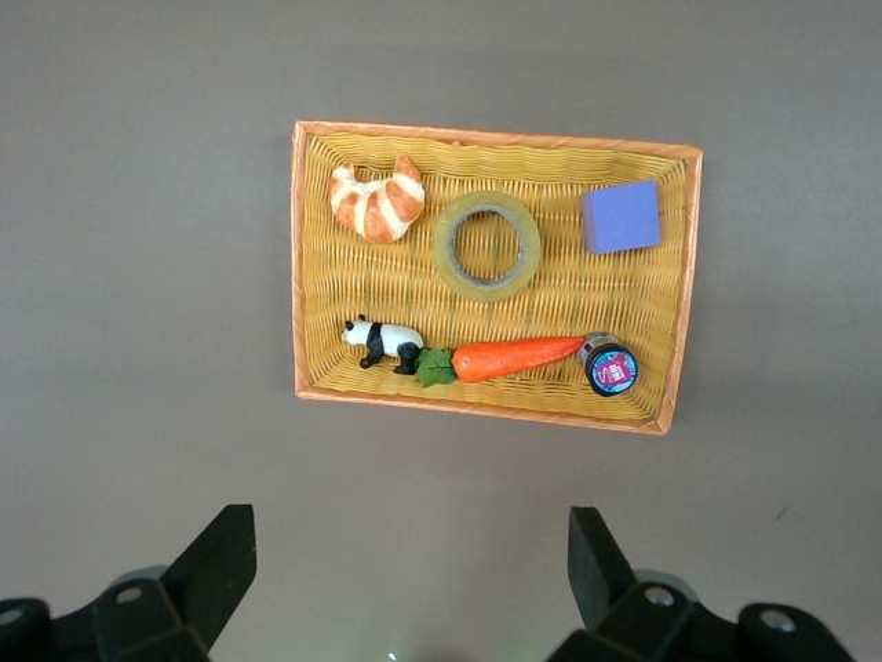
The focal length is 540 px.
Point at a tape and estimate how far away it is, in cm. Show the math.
Location: (500, 203)
Edges: (487, 192), (487, 302)
Size in the image = 302 - 192 = 110 px
Real size ≈ 11.3 cm
Depth = focal length × real size / size in the image = 540 × 11.3 / 110 = 55.5 cm
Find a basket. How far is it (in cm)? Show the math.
Location: (631, 295)
Edges: (292, 260), (691, 291)
Size in the image = √((691 - 292)² + (291 - 260)²) = 400 px
Real size ≈ 39.8 cm
Depth = focal length × real size / size in the image = 540 × 39.8 / 400 = 53.7 cm
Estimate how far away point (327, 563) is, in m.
0.671
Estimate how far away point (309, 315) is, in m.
0.574
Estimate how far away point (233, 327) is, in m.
0.627
